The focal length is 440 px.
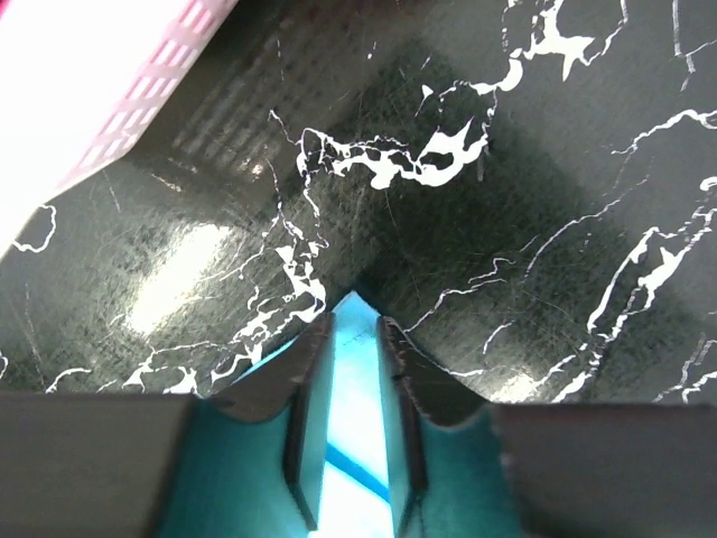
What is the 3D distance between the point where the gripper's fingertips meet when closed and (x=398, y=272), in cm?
2.8

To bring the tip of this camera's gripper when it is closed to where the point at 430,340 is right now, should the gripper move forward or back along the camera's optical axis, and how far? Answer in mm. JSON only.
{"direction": "forward", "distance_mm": 19}

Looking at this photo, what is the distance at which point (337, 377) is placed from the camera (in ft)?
0.569

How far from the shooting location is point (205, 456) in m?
0.038

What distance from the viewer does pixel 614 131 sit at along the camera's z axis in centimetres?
14.9

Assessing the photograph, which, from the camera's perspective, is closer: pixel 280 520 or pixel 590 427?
pixel 590 427

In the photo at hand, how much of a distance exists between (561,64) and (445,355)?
0.362 feet

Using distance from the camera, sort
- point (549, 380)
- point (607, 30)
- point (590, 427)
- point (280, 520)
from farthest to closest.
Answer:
point (549, 380) → point (607, 30) → point (280, 520) → point (590, 427)

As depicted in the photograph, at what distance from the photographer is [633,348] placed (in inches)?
6.61

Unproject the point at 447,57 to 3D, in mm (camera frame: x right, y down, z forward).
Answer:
(29, -72, 144)

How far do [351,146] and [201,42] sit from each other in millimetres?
56

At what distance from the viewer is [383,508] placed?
18.5 cm

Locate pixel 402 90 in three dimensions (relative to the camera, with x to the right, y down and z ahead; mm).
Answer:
(14, -62, 147)

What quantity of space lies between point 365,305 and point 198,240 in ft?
0.218

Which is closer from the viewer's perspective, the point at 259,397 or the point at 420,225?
the point at 259,397

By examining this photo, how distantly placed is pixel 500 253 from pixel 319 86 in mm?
87

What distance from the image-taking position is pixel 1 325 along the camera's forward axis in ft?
0.561

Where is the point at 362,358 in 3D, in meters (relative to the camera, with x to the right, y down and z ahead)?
(0.001, 0.033, 0.171)

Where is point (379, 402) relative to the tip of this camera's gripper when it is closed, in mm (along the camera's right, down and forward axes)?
(10, 33, 26)

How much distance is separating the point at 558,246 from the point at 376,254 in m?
0.066

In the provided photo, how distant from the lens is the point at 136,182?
6.16 inches

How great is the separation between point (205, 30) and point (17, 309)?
0.427 feet

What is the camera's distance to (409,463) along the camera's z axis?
0.208 feet

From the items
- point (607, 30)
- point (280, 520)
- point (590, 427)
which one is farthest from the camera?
point (607, 30)

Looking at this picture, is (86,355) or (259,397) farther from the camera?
(86,355)

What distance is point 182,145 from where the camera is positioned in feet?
0.501

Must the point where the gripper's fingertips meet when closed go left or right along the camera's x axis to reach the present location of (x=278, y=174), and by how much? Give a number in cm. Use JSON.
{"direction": "left", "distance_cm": 2.7}
